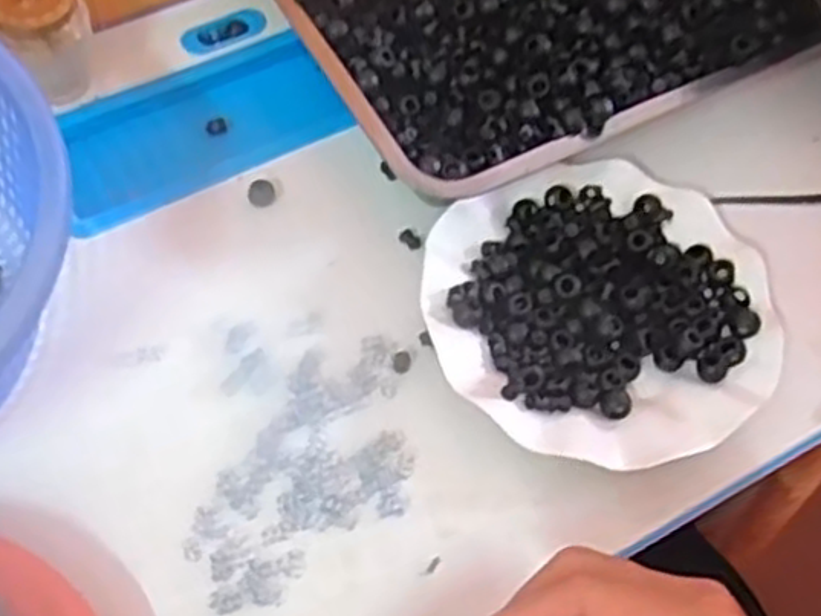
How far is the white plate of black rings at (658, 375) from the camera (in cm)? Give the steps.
Opposite edges: (423, 317), (779, 317)
Real size ≈ 19.3 cm
Apparent size = 779 - 423 = 356 px
Focal length ≈ 970 px
Distance from the camera = focal length · real size / apparent size = 970 · 19.3 / 356 = 52.6 cm
